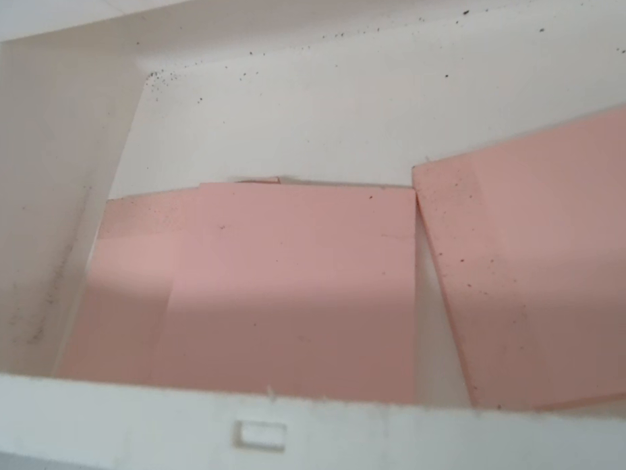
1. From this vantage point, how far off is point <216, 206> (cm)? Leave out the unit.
16.3
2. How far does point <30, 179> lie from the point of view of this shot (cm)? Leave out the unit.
14.8
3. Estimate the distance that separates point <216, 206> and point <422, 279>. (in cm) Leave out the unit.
7.4
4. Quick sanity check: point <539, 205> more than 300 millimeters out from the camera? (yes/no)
no
